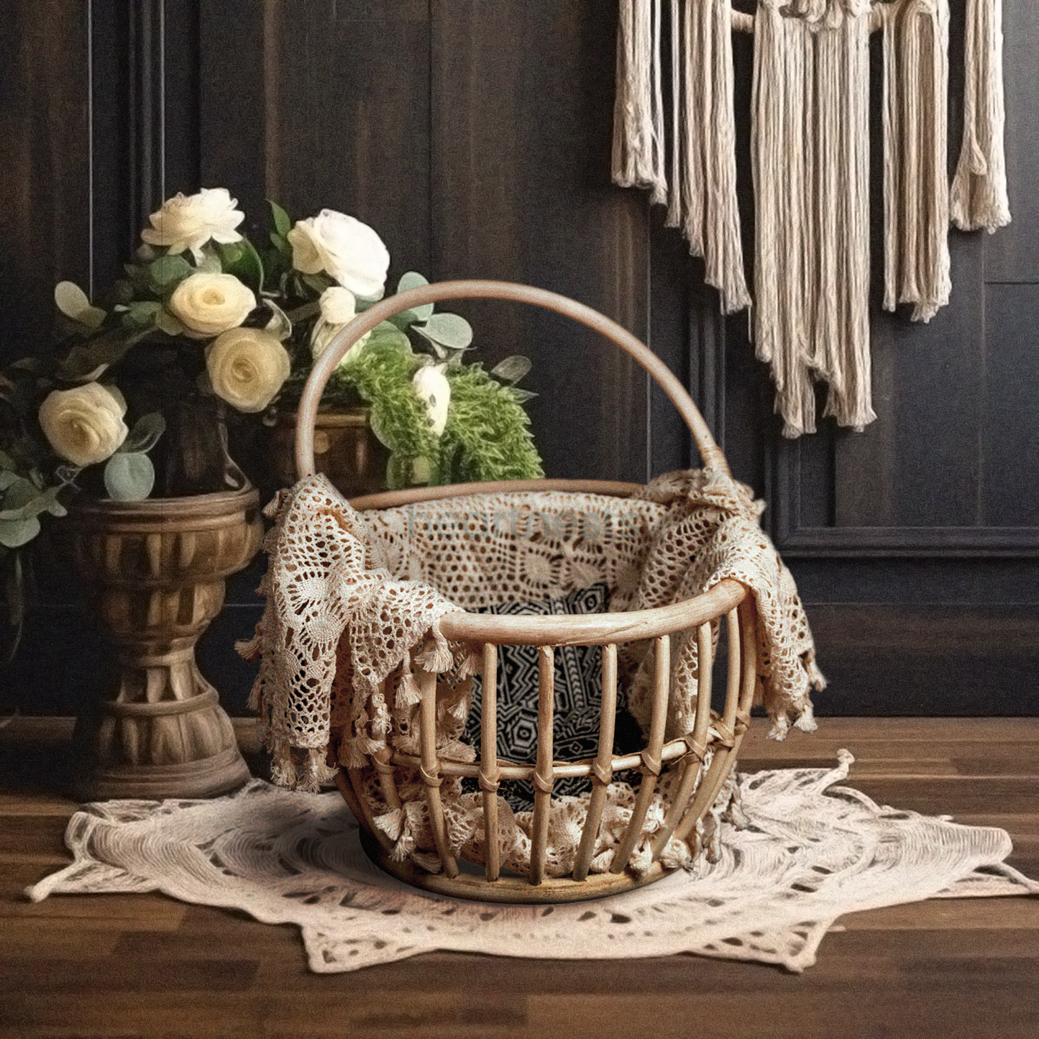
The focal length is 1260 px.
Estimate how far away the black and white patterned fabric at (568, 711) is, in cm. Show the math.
Opposite edges: (519, 602), (564, 795)
True size ≈ 28.1 cm
Apparent size = sqrt((564 - 519)^2 + (795 - 602)^2) = 198 px
Distance = focal length * true size / apparent size = 1260 * 28.1 / 198 = 178.8 cm
